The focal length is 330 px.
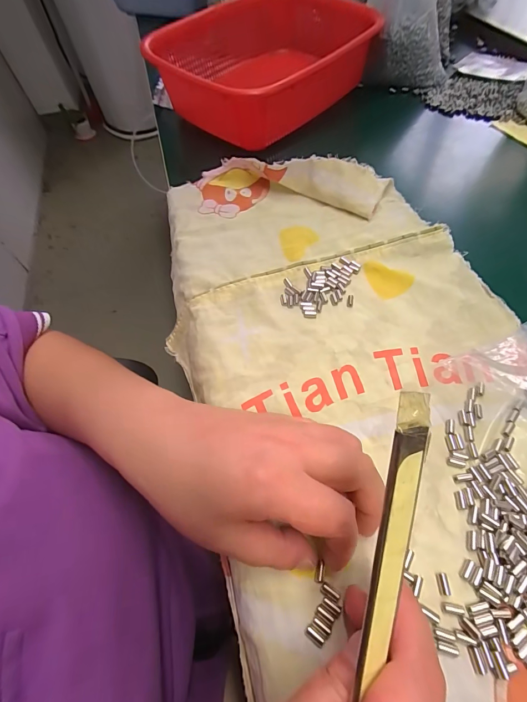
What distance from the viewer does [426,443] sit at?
0.111 meters

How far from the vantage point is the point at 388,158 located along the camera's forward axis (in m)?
0.562

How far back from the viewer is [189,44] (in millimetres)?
483

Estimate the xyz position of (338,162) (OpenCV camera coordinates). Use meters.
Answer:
(0.077, -0.186, 0.330)

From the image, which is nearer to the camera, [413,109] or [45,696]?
[45,696]

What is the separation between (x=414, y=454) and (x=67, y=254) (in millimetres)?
2033

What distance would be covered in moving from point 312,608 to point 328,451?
3.36 inches

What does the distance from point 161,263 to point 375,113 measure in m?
1.516

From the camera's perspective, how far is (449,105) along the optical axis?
44.8 cm

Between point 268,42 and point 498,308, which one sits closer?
point 498,308

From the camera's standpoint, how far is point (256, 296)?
11.36 inches

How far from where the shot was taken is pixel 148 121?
1.946 m

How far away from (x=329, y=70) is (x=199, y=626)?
1.953 feet

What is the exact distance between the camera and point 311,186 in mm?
358

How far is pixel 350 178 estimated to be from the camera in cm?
33.8

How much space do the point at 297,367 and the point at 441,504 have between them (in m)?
0.131

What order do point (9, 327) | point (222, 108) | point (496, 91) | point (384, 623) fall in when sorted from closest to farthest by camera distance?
point (384, 623) < point (9, 327) < point (222, 108) < point (496, 91)

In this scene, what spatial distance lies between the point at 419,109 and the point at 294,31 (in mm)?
227

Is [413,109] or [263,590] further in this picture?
[413,109]

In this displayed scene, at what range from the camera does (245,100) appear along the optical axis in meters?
0.367

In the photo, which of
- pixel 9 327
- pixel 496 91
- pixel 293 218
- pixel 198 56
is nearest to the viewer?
pixel 9 327

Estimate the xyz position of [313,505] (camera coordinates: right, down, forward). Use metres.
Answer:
(0.024, 0.070, 0.147)

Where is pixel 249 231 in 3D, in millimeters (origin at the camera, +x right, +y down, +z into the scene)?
(-11, -119, 340)
